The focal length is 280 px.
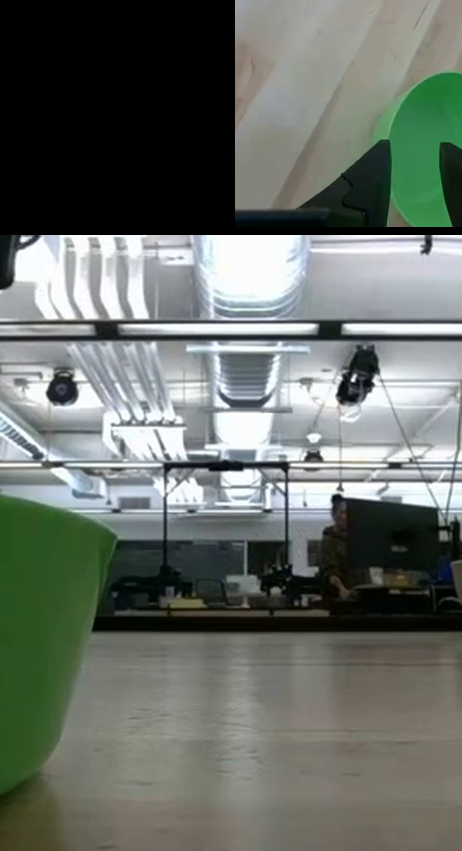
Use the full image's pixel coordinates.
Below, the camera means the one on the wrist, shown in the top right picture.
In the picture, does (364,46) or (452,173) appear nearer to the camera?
(452,173)

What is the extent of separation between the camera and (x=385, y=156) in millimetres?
90

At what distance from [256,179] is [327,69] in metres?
0.09

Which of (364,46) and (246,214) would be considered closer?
(246,214)

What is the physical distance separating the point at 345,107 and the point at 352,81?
0.02 meters

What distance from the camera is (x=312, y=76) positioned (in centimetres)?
20.2

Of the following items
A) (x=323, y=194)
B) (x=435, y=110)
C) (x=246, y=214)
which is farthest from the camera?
(x=435, y=110)

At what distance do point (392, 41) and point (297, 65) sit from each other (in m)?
0.08

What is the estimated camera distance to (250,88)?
18.7 centimetres

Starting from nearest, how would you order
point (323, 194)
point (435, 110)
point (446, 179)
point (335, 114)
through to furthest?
point (323, 194)
point (446, 179)
point (335, 114)
point (435, 110)

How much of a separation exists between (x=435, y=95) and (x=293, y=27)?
12.4cm

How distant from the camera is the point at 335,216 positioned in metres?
0.04

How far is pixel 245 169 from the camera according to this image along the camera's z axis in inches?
7.34

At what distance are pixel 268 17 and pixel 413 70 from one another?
0.12 meters

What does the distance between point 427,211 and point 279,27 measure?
17.6 cm

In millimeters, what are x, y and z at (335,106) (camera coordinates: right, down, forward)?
(-9, -5, 208)

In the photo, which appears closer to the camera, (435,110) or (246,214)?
(246,214)

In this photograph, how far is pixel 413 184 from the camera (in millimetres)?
232

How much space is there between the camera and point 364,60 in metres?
0.22

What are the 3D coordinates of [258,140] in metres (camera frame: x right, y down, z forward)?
(-0.056, 0.017, 0.189)

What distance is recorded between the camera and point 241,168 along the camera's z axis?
0.19 meters

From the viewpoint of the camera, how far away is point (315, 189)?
0.665ft

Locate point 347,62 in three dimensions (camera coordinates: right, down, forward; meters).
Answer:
(0.000, -0.039, 0.212)
